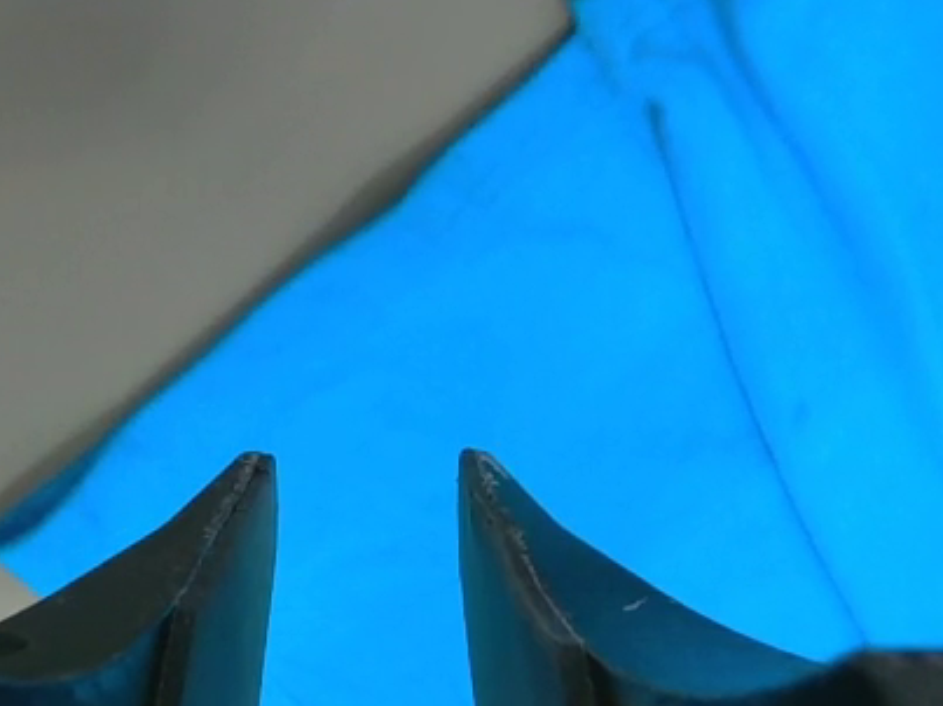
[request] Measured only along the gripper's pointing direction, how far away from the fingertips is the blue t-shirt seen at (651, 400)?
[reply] Roughly 9.1cm
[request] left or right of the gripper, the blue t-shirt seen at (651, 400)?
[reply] Right
